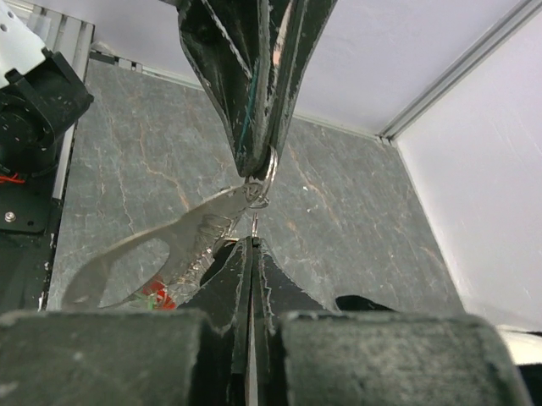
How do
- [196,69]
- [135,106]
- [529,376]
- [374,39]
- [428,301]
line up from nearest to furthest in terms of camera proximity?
[196,69] < [529,376] < [135,106] < [428,301] < [374,39]

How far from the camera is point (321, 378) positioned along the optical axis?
0.030 m

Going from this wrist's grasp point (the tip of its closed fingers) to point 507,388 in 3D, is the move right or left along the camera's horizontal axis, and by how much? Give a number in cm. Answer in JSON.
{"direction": "right", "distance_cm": 2.7}

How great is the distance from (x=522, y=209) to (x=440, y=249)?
0.164 meters

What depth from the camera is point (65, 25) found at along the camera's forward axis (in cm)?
58.5

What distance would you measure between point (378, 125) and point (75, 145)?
72.2 centimetres

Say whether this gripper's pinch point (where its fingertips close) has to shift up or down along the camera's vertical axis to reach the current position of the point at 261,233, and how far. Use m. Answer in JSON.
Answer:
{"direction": "down", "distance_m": 0.029}

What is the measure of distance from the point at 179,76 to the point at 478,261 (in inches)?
26.73

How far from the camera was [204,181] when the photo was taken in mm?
558

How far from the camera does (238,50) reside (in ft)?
0.473

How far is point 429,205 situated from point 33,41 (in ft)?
2.565

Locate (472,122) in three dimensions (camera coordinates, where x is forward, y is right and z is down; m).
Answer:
(0.785, 0.423, -0.171)

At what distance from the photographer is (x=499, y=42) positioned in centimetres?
74.9

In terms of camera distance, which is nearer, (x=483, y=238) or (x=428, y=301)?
(x=428, y=301)

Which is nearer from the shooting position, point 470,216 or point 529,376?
point 529,376

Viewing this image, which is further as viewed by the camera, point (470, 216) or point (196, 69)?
point (470, 216)

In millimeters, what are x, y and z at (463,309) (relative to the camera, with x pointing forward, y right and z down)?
(708, 366, 202)

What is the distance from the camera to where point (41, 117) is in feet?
1.086

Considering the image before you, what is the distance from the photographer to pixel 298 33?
13.2 cm

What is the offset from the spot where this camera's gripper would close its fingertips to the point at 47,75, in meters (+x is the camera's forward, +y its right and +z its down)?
(0.193, -0.208, -0.140)

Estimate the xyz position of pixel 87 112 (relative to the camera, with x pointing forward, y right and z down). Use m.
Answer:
(0.521, -0.267, -0.133)

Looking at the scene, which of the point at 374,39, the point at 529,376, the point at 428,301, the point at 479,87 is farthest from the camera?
the point at 479,87

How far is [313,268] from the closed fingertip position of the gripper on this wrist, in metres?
0.441

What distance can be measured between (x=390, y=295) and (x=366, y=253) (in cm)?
8.1

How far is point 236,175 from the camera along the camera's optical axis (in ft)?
1.969

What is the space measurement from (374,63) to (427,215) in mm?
349

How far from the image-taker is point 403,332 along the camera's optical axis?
3.2 centimetres
